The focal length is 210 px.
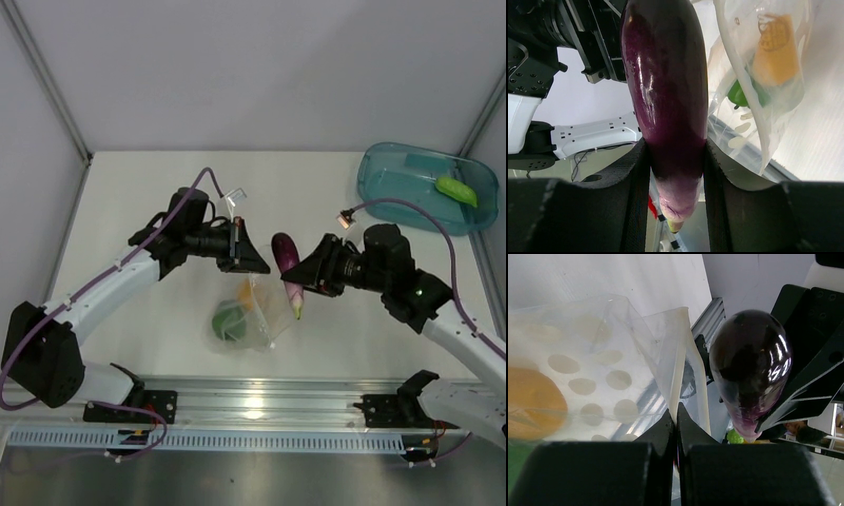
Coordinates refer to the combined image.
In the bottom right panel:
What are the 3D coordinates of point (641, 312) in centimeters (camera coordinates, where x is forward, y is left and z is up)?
(40.2, 7.1, 13.7)

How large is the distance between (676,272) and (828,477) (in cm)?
494.7

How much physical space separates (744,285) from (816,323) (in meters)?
0.544

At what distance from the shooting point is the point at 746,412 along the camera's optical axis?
0.469ft

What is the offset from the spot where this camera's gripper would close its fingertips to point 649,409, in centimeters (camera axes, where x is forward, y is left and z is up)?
(28.2, 5.7, -4.1)

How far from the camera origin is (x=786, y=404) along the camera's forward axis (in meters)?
0.166

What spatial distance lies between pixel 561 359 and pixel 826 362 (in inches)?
11.80

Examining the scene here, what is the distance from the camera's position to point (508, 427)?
0.229 m

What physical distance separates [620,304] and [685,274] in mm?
250

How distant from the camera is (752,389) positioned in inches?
4.57

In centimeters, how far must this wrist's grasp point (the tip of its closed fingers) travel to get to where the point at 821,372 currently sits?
11.3

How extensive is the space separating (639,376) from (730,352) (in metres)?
0.303

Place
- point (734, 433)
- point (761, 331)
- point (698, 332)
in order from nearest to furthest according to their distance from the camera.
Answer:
point (761, 331), point (698, 332), point (734, 433)

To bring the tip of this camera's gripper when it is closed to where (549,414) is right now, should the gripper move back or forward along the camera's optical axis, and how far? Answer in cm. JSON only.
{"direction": "forward", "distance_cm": 11.5}

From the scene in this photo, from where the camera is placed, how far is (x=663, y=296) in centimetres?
45.5

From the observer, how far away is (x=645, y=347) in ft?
1.294

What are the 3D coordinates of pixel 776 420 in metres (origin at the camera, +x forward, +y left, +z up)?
(0.173, -0.083, -0.033)

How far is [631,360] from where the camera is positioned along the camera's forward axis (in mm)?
377

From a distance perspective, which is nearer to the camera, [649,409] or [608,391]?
[608,391]

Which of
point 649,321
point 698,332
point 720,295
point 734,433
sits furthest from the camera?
point 734,433

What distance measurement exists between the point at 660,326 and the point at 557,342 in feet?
0.687

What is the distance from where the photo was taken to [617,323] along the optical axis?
1.140ft

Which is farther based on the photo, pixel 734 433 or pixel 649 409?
pixel 734 433

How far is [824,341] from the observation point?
0.605ft

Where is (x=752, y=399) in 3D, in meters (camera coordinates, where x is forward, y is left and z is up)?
(0.124, -0.045, -0.011)

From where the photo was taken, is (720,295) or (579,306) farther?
(720,295)

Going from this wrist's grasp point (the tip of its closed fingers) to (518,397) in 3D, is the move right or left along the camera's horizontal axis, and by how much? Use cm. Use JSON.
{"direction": "left", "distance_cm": 18.2}
